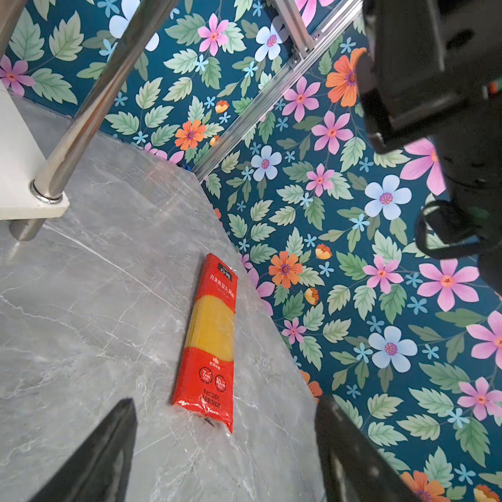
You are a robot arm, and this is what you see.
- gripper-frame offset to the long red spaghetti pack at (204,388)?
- 2.8 cm left / 21.6 cm down / 18.8 cm forward
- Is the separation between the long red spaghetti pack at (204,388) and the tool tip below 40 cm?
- yes
